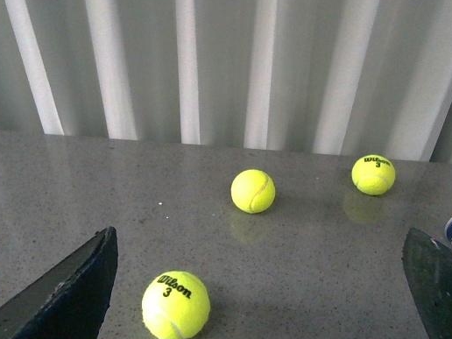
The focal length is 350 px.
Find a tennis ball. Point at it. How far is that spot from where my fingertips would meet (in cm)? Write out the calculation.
Where the fingertips would meet: pixel (256, 242), depth ~ 10.2 cm
Tennis ball: pixel (176, 304), depth ~ 32.9 cm
Ahead = object depth - fingertip depth = 32.9 - 10.2 = 22.7 cm
Right of the fingertips ~ -5.5 cm
Down from the fingertips ~ 10.6 cm
Total distance = sqrt(ahead**2 + right**2 + down**2) = sqrt(22.7**2 + (-5.5)**2 + 10.6**2) = 25.6 cm
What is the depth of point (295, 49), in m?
0.61
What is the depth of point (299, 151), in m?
0.72
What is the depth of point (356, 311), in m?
0.40
